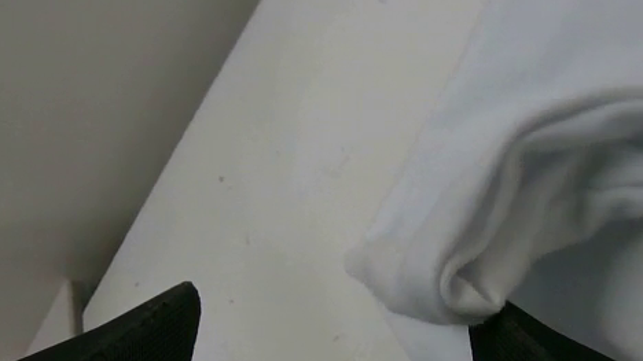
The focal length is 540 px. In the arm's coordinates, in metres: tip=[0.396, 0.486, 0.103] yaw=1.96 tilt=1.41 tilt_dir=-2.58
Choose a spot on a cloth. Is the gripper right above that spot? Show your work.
Cloth: pixel (590, 181)
Where the gripper would land: (491, 345)
Error right in the image ~ 0.057 m
Error up in the image ~ 0.032 m
Image right, in the arm's axes = (cos(yaw), sin(yaw)) = (cos(1.96), sin(1.96)) = (-0.379, 0.925)
Image up, in the arm's axes = (-sin(yaw), cos(yaw)) = (-0.925, -0.379)
Move = error right * image right + error up * image up = 0.057 * (-0.379, 0.925) + 0.032 * (-0.925, -0.379) = (-0.051, 0.041) m
Target = tip + move = (0.396, 0.486) + (-0.051, 0.041) = (0.345, 0.527) m
Length of the move = sqrt((-0.051)**2 + 0.041**2) = 0.065 m
Lined up (within 0.02 m)? 0.065 >= 0.02, so no
